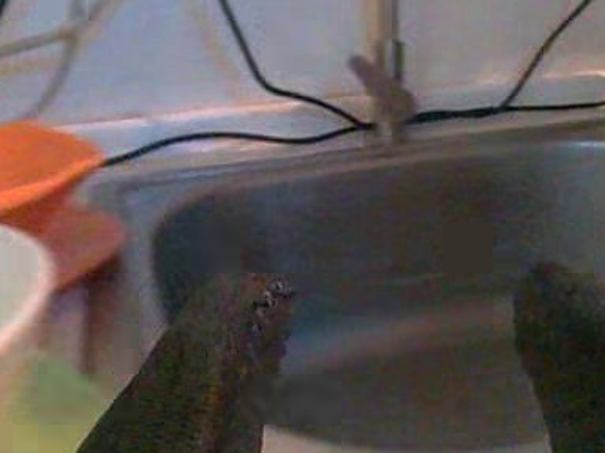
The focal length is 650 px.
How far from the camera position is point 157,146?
0.560 metres

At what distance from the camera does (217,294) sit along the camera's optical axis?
90mm

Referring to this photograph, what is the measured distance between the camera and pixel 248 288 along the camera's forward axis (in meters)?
0.092

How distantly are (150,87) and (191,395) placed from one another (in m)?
0.515

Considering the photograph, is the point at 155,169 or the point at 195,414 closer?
the point at 195,414

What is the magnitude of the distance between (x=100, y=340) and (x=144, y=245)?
120 millimetres

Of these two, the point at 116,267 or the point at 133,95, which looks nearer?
the point at 116,267

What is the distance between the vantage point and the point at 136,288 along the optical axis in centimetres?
32.6

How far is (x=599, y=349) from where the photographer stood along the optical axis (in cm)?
7.4

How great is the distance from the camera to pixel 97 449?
65mm

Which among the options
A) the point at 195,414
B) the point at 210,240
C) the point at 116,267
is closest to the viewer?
the point at 195,414

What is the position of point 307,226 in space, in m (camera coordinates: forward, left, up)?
(0.525, -0.005, -0.001)

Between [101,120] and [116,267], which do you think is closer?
[116,267]

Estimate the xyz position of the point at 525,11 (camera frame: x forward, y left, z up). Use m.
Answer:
(0.633, -0.224, 0.216)

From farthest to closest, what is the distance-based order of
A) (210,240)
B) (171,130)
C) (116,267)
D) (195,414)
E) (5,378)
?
(171,130) > (210,240) > (116,267) > (5,378) > (195,414)

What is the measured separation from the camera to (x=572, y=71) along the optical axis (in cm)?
67.2

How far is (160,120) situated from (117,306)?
0.291m

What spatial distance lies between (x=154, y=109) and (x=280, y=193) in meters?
0.142

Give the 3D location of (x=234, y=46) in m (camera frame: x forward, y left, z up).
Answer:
(0.559, 0.058, 0.154)

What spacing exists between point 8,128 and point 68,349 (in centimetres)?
19.0

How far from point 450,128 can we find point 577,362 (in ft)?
1.831

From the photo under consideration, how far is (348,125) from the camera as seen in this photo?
596 millimetres

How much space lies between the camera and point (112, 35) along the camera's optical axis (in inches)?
20.60
